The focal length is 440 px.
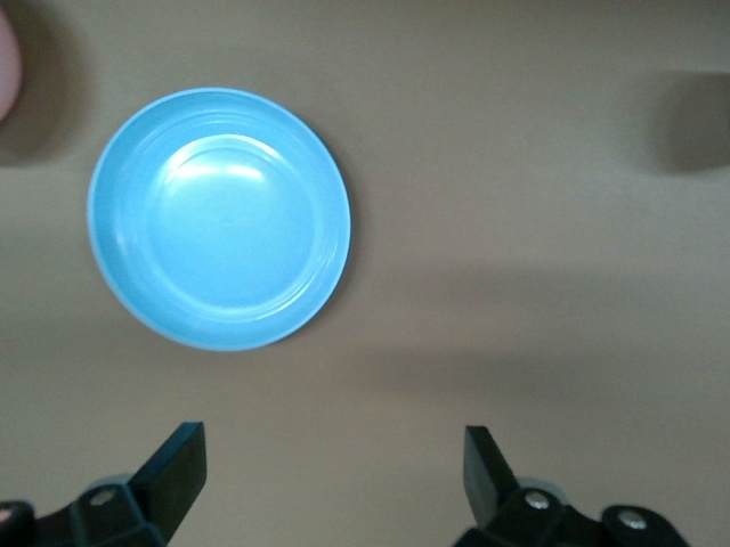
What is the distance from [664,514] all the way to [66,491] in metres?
0.551

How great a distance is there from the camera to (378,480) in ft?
1.309

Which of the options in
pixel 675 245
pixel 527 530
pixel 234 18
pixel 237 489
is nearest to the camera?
pixel 527 530

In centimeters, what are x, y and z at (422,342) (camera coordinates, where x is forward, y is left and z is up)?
(37.7, -4.7, -5.7)

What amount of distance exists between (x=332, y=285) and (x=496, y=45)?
0.225 meters

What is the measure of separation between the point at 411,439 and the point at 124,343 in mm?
262

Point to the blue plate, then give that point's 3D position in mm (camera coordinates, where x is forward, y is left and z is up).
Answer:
[219,217], at (353, 119, 47)

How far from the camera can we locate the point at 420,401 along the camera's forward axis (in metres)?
0.386

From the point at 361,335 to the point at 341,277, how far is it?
0.053 metres

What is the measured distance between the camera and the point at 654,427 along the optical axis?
1.284 ft

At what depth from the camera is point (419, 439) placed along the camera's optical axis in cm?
39.2

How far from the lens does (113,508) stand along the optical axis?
0.101m

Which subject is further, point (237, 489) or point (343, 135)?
point (237, 489)

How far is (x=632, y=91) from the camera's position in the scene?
1.122 ft

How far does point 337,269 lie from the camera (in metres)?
0.352

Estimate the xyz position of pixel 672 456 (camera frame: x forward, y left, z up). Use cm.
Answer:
(39.6, -27.6, -16.5)

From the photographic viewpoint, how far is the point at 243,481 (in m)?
0.399

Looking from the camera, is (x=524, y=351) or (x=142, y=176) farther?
(x=524, y=351)
